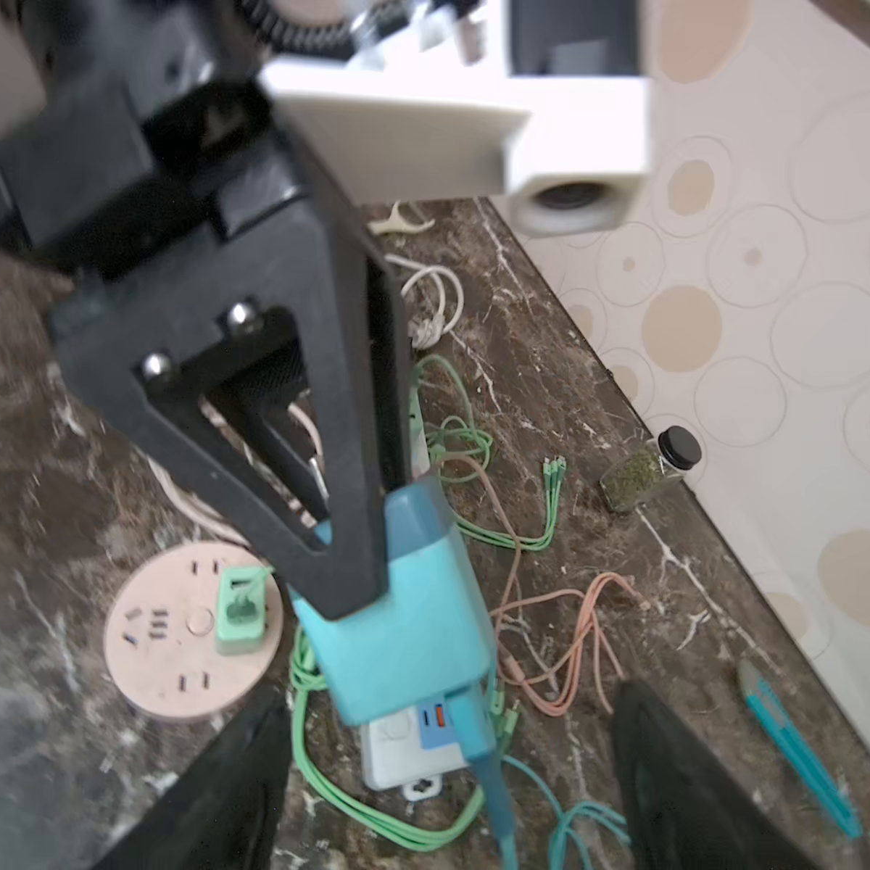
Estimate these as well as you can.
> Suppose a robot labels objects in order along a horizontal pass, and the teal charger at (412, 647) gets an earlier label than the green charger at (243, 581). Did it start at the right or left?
right
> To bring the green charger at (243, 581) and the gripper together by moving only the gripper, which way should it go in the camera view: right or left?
left
